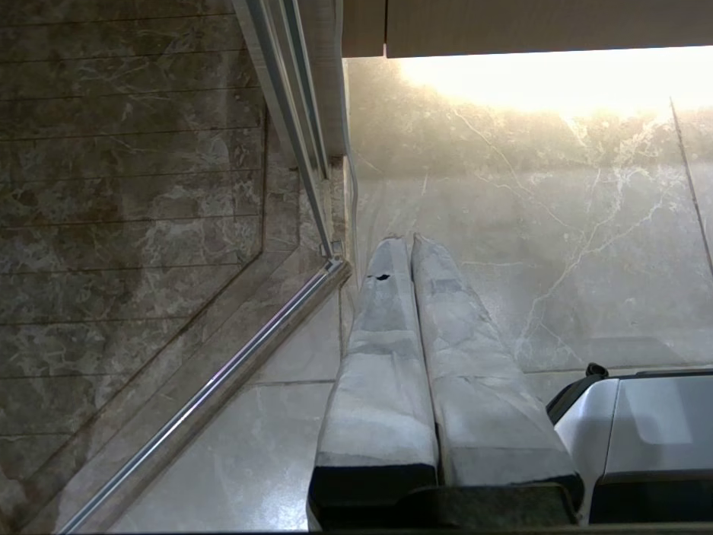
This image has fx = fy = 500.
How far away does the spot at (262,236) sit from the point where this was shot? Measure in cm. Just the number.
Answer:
46.6
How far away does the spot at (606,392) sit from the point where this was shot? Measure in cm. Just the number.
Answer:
28.4
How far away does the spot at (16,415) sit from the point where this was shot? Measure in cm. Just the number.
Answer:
41.9
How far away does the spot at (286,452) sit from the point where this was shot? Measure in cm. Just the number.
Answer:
41.5
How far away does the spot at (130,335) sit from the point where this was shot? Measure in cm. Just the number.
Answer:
43.4
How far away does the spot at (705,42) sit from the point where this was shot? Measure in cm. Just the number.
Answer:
37.7
